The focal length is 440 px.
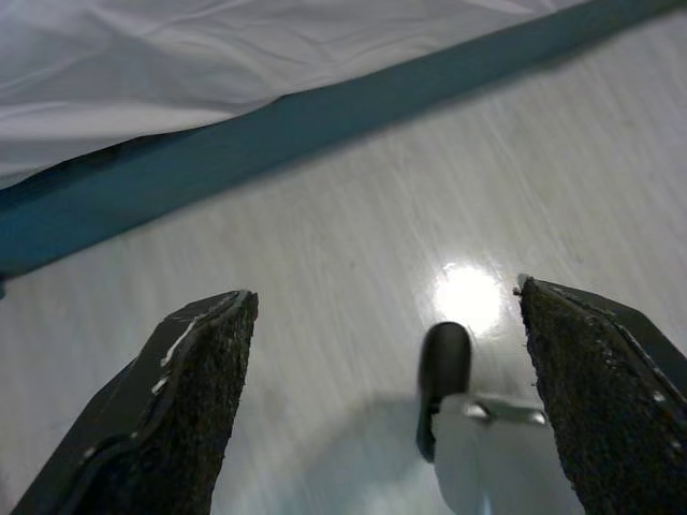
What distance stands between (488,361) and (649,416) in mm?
580

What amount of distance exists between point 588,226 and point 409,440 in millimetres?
402

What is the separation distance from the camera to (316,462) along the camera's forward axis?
23.51 inches

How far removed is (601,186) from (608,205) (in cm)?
3.1

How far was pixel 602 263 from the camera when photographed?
0.63 metres

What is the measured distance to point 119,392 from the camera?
65 millimetres

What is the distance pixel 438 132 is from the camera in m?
0.68

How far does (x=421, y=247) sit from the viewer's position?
65.2 cm

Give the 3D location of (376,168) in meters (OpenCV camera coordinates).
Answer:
(0.045, -0.135, 0.676)

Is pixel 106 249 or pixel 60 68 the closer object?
pixel 60 68

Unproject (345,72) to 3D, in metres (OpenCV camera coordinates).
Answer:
(-0.002, -0.178, 0.422)

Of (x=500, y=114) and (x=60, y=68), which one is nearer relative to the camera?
(x=60, y=68)

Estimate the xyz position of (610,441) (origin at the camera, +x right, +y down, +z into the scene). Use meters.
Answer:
(0.042, 0.030, 0.069)

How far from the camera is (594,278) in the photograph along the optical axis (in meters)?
0.63

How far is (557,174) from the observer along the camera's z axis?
65.9 cm

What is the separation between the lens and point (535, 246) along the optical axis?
0.64m

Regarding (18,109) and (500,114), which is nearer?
(18,109)

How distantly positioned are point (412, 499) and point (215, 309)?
58.7 centimetres

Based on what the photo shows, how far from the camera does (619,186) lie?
0.65 meters

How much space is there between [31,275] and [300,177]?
44.8cm

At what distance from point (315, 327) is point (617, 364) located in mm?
580
